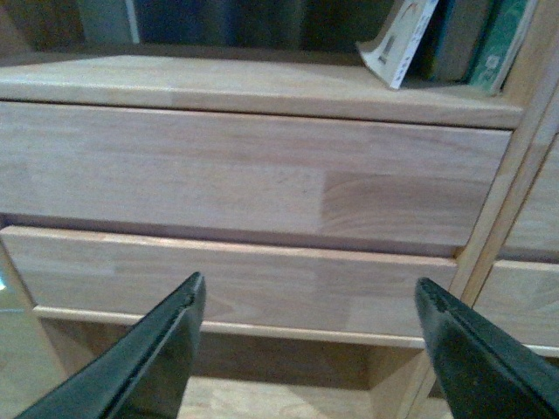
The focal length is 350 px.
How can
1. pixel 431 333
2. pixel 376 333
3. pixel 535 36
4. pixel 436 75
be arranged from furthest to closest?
1. pixel 376 333
2. pixel 436 75
3. pixel 535 36
4. pixel 431 333

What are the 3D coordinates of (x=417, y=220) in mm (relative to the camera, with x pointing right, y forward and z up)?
(147, 368, -6)

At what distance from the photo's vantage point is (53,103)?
33.2 centimetres

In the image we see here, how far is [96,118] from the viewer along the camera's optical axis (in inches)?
12.97

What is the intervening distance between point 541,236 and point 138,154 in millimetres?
432

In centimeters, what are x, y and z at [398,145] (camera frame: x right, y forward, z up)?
(11.1, 32.4, 6.4)

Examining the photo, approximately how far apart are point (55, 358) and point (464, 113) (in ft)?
2.158

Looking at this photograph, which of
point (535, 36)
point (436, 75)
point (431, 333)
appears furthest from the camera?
point (436, 75)

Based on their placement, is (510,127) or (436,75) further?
(436,75)

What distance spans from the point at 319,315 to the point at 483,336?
397mm

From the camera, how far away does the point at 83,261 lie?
43.3 centimetres

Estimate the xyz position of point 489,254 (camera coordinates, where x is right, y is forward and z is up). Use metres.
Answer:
(0.237, 0.389, -0.045)

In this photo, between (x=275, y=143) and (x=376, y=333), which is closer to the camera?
(x=275, y=143)

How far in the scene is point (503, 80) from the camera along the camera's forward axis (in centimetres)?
32.8

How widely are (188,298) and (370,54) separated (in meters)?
0.419

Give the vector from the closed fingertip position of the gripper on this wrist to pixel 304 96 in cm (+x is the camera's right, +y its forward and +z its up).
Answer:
(1.4, 20.9, 12.6)

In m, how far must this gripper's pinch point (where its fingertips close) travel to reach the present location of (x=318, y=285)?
0.334

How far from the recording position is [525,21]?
0.302 metres

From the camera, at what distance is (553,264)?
401 millimetres

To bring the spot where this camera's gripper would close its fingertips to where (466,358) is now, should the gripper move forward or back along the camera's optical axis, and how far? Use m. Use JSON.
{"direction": "back", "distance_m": 0.024}

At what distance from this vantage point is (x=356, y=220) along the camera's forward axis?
371 mm

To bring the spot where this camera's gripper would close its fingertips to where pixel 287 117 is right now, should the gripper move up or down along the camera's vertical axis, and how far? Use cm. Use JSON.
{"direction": "up", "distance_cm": 11.0}

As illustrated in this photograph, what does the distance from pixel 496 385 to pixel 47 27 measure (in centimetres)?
62.2

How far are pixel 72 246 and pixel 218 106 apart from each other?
0.860 ft

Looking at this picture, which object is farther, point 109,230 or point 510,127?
point 109,230

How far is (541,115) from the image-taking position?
302mm

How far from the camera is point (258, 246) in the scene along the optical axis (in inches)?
16.13
